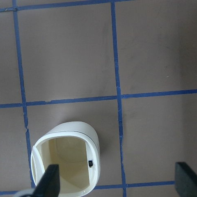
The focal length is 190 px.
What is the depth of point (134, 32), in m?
0.462
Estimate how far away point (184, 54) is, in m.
0.467
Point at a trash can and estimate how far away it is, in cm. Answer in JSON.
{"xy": [68, 135], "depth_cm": 35.7}
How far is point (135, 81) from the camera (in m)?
0.476
